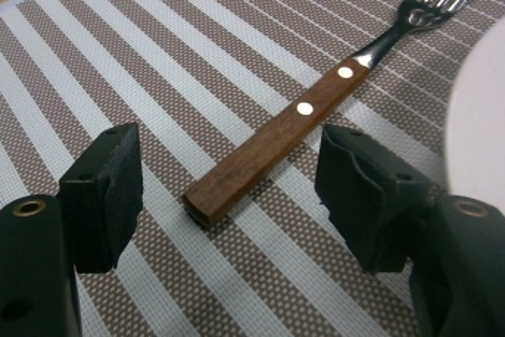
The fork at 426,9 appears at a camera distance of 0.17 m.
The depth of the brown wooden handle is 0.12 m.
